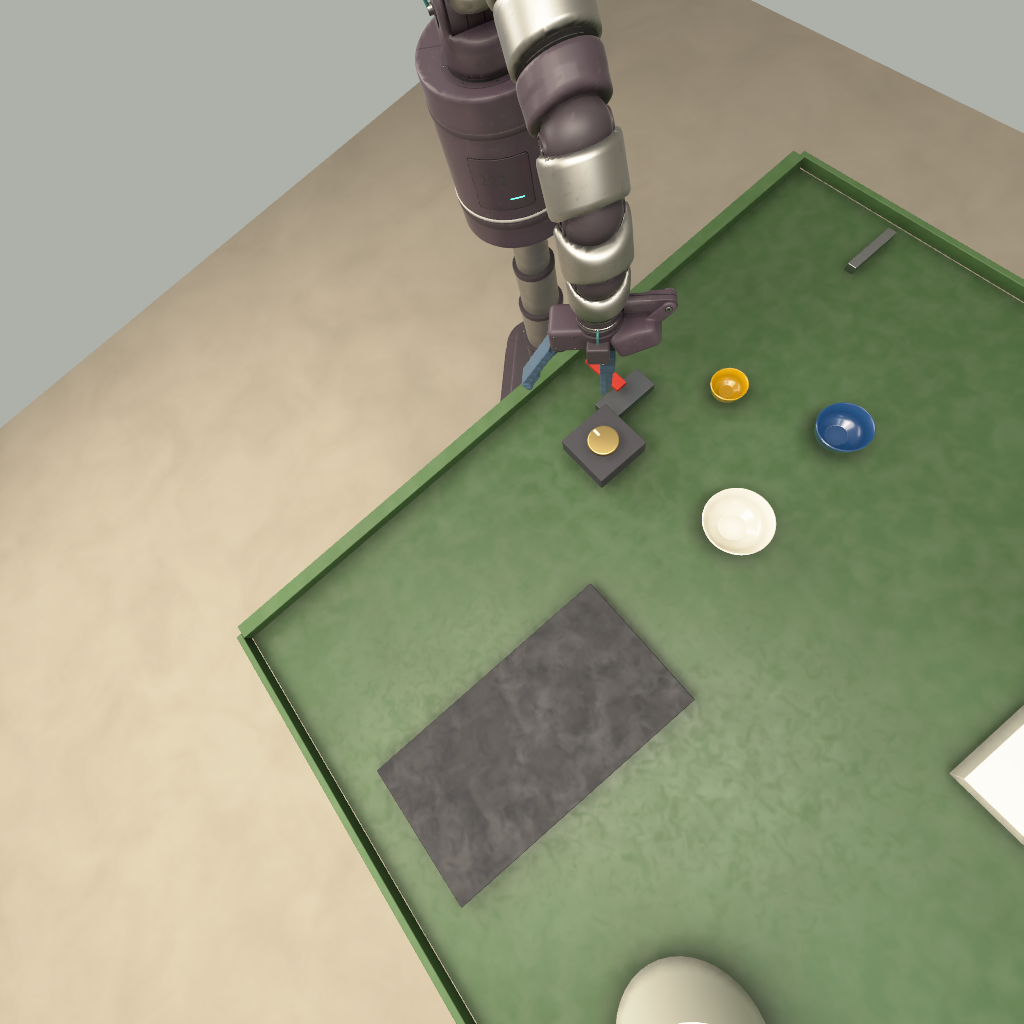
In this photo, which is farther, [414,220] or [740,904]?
[414,220]

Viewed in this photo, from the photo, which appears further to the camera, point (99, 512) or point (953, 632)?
point (99, 512)

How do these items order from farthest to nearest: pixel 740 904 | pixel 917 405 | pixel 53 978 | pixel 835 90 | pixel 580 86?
pixel 835 90 → pixel 53 978 → pixel 917 405 → pixel 740 904 → pixel 580 86

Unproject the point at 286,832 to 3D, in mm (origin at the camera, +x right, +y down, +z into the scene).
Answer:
(-862, 1225, 1865)

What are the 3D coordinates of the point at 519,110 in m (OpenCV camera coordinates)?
(0.013, -0.717, 0.872)

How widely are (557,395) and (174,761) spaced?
2167mm

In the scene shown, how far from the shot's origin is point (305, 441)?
2307 mm

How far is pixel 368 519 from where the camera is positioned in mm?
1174

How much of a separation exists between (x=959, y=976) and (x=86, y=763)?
288.3 centimetres

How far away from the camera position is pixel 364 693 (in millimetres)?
1098

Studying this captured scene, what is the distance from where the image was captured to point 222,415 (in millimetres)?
2439

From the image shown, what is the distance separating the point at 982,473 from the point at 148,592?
295.2cm

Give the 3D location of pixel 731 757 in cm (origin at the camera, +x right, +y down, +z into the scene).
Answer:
(42.1, 47.0, 93.5)

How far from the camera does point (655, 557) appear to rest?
41.59 inches

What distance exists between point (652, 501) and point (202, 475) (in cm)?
222.6

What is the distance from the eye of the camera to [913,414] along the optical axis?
1.03 metres

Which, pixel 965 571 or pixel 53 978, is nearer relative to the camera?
pixel 965 571

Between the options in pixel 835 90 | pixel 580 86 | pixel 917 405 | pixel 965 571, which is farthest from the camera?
pixel 835 90

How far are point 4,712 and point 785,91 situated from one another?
15.233 feet

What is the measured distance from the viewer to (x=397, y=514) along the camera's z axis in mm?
1197

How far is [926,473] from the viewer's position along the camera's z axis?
39.34 inches

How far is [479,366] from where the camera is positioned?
2235 millimetres

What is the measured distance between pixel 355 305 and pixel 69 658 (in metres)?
2.13
